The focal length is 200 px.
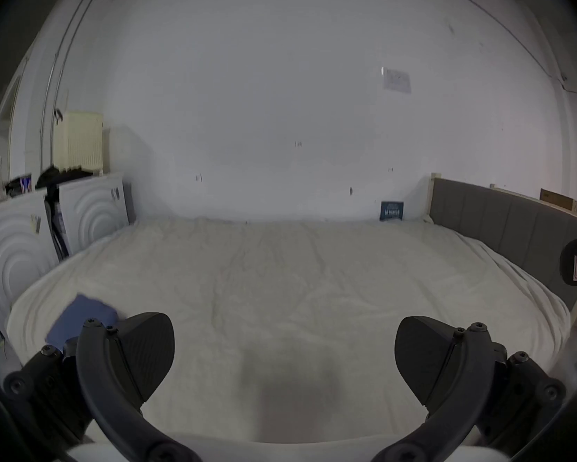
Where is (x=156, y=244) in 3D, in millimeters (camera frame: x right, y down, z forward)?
(-577, 66, 750)

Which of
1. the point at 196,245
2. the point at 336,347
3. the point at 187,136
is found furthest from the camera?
the point at 187,136

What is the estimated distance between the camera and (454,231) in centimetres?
85.0

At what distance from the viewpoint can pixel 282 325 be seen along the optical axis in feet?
1.326

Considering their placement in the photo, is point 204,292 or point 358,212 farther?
point 358,212

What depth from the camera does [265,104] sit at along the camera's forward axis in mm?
1023

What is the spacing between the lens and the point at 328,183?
1.181 metres

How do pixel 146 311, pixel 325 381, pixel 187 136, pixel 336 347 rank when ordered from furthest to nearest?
pixel 187 136 > pixel 146 311 > pixel 336 347 > pixel 325 381

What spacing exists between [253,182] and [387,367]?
3.693ft

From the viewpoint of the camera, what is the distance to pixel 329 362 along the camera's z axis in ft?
1.029

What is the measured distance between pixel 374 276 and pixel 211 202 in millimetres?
1055

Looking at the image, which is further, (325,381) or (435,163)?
(435,163)

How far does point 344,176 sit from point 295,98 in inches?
22.42

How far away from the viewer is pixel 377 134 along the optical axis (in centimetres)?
107.2

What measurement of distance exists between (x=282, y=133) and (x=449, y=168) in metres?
1.254

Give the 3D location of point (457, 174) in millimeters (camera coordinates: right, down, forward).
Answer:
(1312, -414, 1128)

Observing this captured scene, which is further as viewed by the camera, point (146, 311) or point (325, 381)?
point (146, 311)

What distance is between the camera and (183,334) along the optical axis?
1.146ft

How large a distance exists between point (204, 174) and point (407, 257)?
1203 mm

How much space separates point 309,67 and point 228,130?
25.52 inches

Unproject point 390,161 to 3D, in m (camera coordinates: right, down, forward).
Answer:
(0.666, -0.444, 1.125)

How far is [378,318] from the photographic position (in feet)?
1.356

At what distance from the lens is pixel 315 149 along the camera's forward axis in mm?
1115
